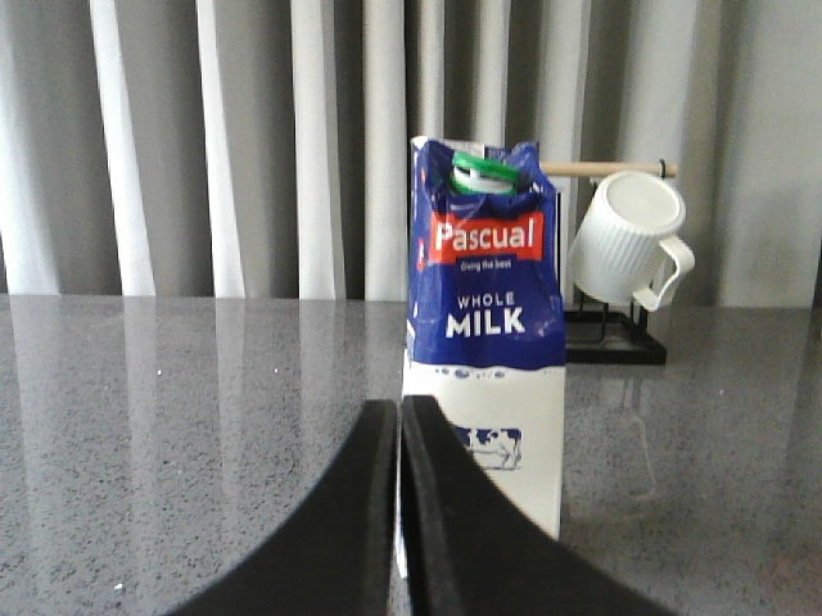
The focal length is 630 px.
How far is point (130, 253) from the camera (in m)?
0.782
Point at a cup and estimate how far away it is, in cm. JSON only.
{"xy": [626, 236], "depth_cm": 53.1}
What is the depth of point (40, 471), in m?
0.391
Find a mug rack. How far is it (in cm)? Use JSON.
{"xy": [604, 334], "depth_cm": 63.8}
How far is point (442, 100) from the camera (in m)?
0.727
